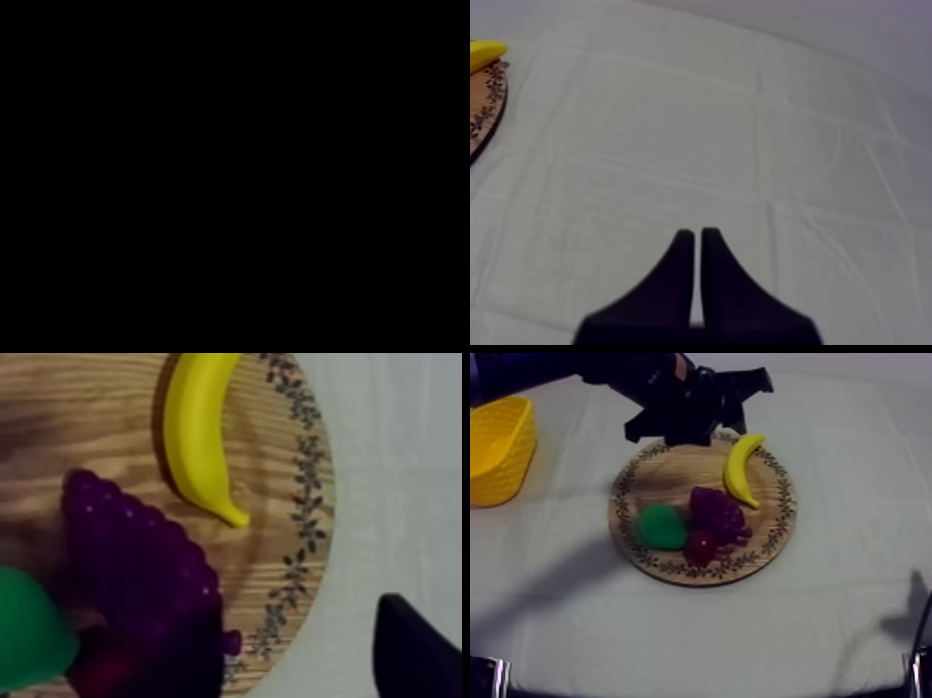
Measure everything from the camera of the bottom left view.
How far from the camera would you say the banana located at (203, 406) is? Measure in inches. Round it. Estimated at 12 inches.
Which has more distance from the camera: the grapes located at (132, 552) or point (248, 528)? Point (248, 528) is deeper.
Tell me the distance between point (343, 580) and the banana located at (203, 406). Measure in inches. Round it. About 7 inches.
